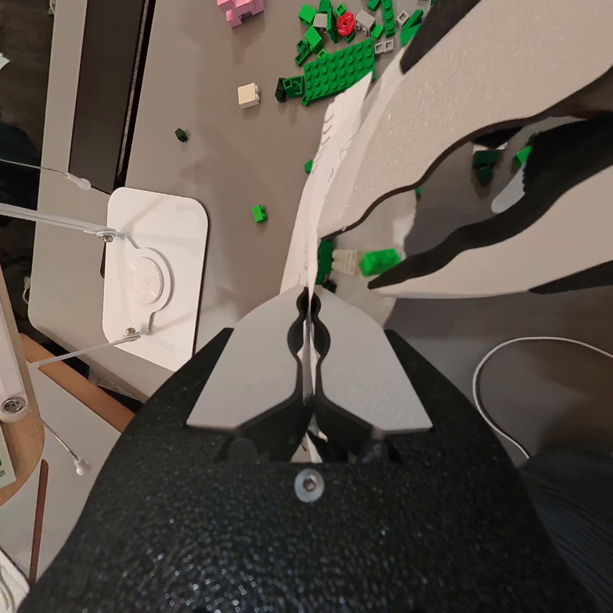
Tell me the distance between the camera and the point at [166, 98].
(A) 22.3 in (B) 41.3 in (C) 12.0 in
Answer: C
nearer the camera? the point at [562, 79] or the point at [324, 79]
(A) the point at [324, 79] (B) the point at [562, 79]
Answer: B
Guess how far the point at [19, 99] is from the lens.
(A) 31.7 in (B) 183.0 in (C) 56.9 in (D) 102.0 in
Answer: C
Tell me the distance from the viewpoint to the point at [73, 179].
(A) 4.9 in (B) 9.7 in
Answer: B
Please determine whether the point at [317, 329] is closer to the camera than the point at [329, 426].
(A) No (B) Yes
Answer: A
